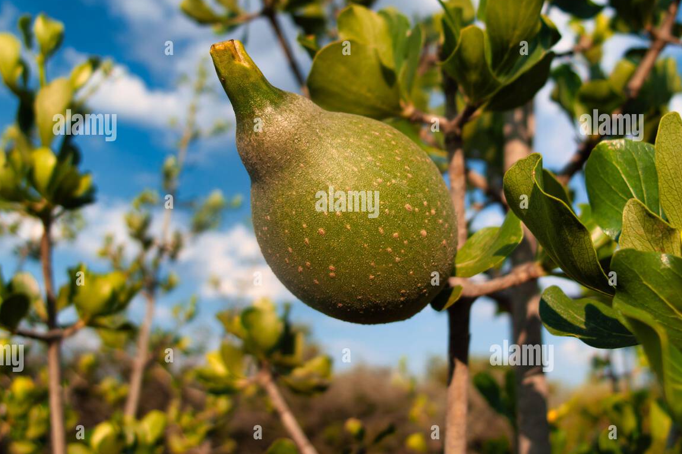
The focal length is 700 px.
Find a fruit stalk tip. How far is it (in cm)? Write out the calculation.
Pixel: (239, 74)
Endpoints: (216, 42), (268, 100)
Size in the image = √((268 - 216)² + (100 - 42)²) = 78 px
Actual size ≈ 2.0 cm
Depth = focal length × actual size / size in the image = 700 × 2.0 / 78 = 17.9 cm
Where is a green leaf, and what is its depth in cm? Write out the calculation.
Pixel: (554, 223)
Endpoints: (514, 165), (606, 294)
Size in the image = √((606 - 514)² + (294 - 165)²) = 158 px
Actual size ≈ 3.5 cm
Depth = focal length × actual size / size in the image = 700 × 3.5 / 158 = 15.5 cm
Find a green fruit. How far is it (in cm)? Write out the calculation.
Pixel: (338, 201)
Endpoints: (211, 47), (426, 303)
Size in the image = √((426 - 211)² + (303 - 47)²) = 334 px
Actual size ≈ 8.6 cm
Depth = focal length × actual size / size in the image = 700 × 8.6 / 334 = 18.0 cm
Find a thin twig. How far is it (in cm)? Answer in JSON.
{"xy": [455, 310], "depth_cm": 20.9}
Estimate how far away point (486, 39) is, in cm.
21.0
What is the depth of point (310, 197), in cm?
17.5
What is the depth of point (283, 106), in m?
0.184
